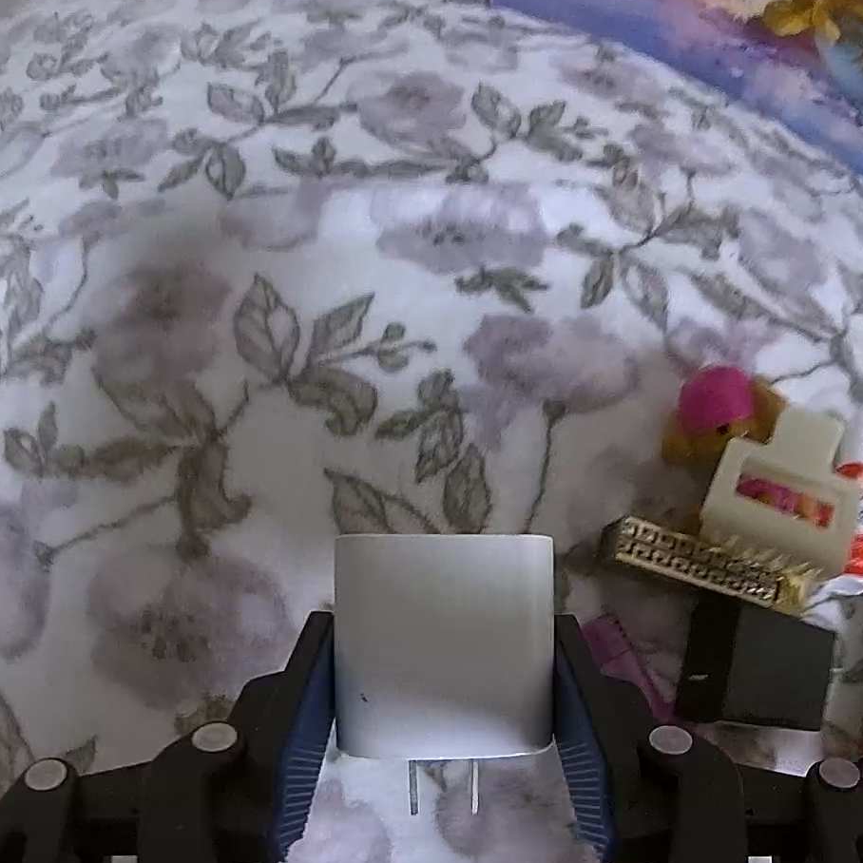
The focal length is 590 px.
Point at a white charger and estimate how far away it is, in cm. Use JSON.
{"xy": [445, 642], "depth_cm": 9.8}
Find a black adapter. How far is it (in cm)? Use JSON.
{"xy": [754, 675], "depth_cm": 15.7}
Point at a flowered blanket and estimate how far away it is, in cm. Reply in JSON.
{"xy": [141, 394], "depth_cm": 20.2}
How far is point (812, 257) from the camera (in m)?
0.25
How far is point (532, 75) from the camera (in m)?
0.29
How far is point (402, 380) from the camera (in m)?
0.21
